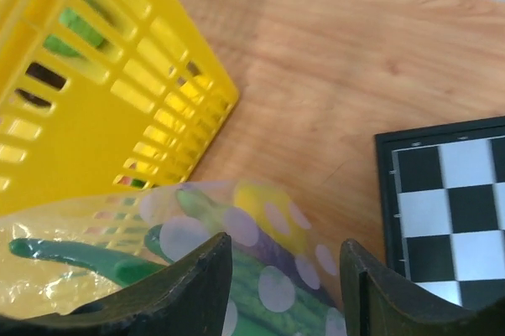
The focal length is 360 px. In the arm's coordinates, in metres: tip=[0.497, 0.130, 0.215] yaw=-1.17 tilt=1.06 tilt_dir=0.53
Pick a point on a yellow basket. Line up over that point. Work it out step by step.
Yellow basket: at (89, 112)
Going straight down, the gripper lands at: (341, 252)
Error right in the image ≈ -0.128 m
Error up in the image ≈ 0.079 m
Image right, in the arm's axes = (cos(yaw), sin(yaw)) = (cos(-1.17), sin(-1.17)) = (0.390, -0.921)
Image up, in the arm's axes = (-sin(yaw), cos(yaw)) = (0.921, 0.390)
Move = error right × image right + error up × image up = -0.128 × (0.390, -0.921) + 0.079 × (0.921, 0.390) = (0.023, 0.149) m
Target = tip + move = (0.497, 0.130) + (0.023, 0.149) = (0.520, 0.279) m
Distance to move = √(0.023² + 0.149²) = 0.151 m
Lined up already (within 0.02 m)? 0.151 ≥ 0.02, so no
